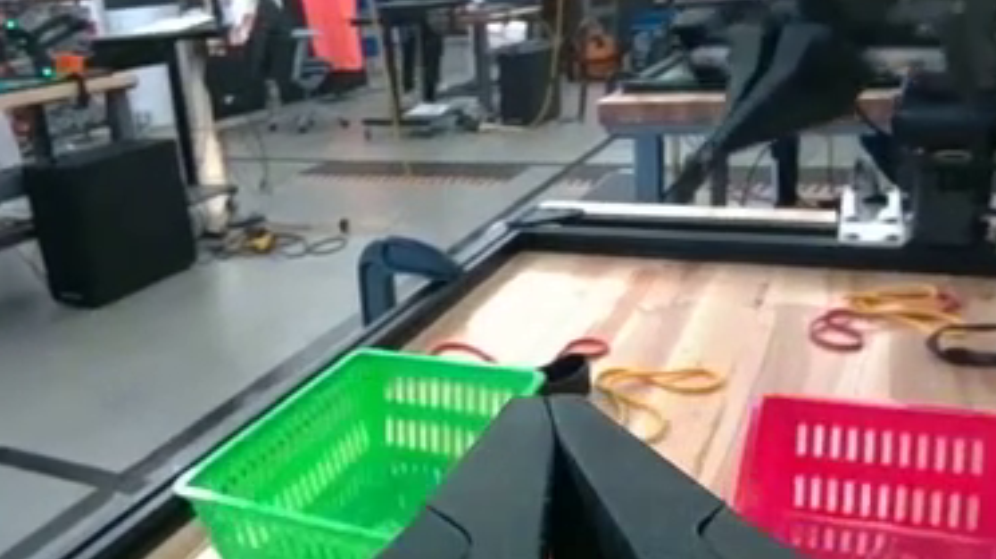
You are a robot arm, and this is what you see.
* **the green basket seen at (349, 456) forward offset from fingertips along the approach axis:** 30 centimeters
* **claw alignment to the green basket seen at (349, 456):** Left by 8 centimeters, then down by 18 centimeters
